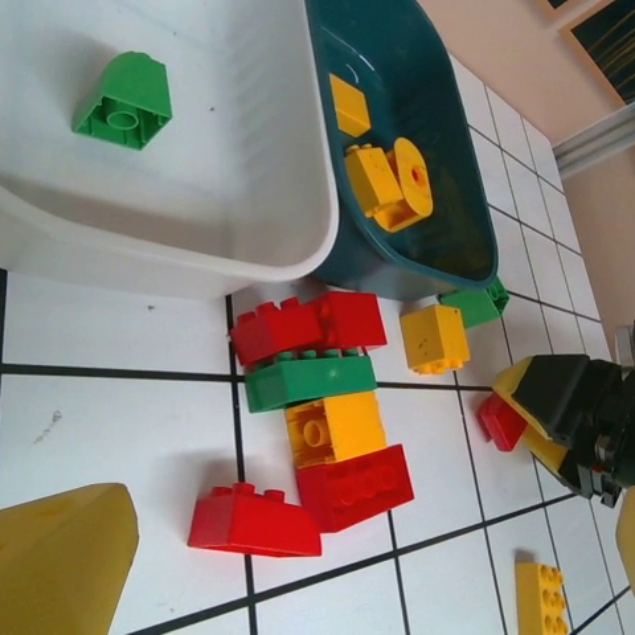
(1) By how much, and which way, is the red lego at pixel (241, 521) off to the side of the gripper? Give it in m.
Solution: Taken left-right from the claw, the red lego at pixel (241, 521) is located 0.052 m left.
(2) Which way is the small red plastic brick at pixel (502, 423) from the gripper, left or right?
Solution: With the gripper as reference, the small red plastic brick at pixel (502, 423) sits to the right.
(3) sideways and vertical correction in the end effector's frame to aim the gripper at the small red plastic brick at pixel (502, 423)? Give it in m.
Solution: Aligning the claw with the small red plastic brick at pixel (502, 423) in the gripper's frame takes 0.100 m right and 0.179 m down.
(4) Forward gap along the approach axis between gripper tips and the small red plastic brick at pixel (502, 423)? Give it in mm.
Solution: In the gripper's forward direction, the gap from the tips to the small red plastic brick at pixel (502, 423) measures 258 mm.
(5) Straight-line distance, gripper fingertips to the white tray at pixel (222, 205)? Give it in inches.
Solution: The Euclidean distance from the gripper fingertips to the white tray at pixel (222, 205) is 8.9 in.
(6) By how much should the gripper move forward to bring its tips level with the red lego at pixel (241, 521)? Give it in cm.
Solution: In the pointing direction, the distance still to close between the jaws and the red lego at pixel (241, 521) is 7.9 cm.
